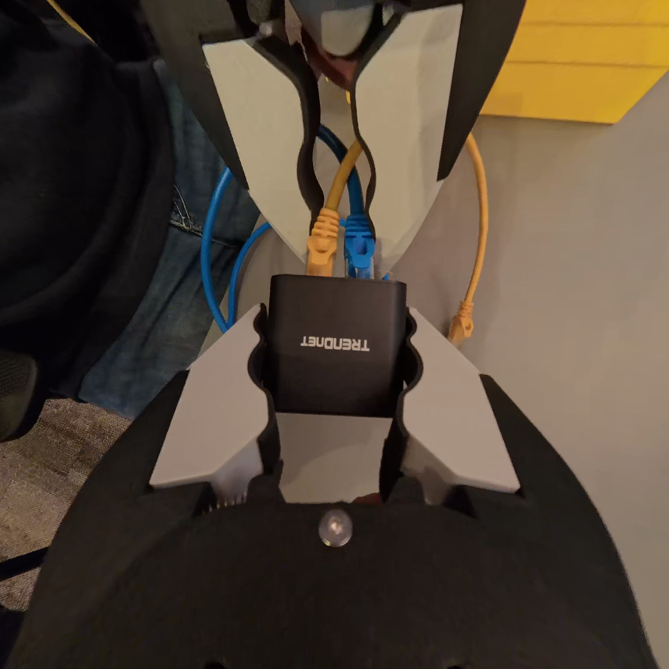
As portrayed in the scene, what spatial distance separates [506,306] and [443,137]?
193 mm

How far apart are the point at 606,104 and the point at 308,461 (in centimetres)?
40.6

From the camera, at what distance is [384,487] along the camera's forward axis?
0.213 m

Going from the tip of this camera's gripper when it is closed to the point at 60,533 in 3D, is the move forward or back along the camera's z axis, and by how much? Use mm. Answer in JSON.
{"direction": "back", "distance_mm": 101}

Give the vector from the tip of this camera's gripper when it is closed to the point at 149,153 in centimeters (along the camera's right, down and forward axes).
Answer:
(-20.1, -18.1, 15.2)

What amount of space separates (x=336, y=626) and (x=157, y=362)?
0.342 metres

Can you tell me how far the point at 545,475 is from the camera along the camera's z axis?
0.204ft

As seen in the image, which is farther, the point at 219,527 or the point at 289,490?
the point at 289,490

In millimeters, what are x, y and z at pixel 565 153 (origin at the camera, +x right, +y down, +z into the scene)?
(220, -172, 267)

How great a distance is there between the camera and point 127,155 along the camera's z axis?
0.930 ft

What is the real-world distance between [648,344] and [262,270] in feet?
1.075

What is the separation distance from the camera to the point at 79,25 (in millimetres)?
358

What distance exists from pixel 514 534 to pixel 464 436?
2.2cm

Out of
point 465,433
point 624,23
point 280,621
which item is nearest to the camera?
point 280,621

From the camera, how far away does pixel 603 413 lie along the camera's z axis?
20.8 cm

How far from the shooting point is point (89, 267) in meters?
0.266

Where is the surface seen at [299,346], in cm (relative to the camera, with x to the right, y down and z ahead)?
(-1.2, 0.4, 10.0)

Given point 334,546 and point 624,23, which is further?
point 624,23

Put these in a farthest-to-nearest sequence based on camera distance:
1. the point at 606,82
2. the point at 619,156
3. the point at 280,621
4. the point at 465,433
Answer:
the point at 619,156 → the point at 606,82 → the point at 465,433 → the point at 280,621

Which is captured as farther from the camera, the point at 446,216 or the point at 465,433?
the point at 446,216

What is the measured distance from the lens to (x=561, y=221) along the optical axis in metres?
0.251

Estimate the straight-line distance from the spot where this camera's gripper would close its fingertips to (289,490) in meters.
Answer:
0.161

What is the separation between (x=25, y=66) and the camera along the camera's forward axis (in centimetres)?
22.2

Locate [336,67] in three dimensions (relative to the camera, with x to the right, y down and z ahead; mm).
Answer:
(1, -105, 110)

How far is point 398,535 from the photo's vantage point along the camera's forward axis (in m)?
0.049

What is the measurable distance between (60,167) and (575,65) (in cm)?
43.0

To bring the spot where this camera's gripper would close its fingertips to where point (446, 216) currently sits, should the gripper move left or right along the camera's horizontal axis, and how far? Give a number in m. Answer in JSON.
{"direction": "right", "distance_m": 0.106}
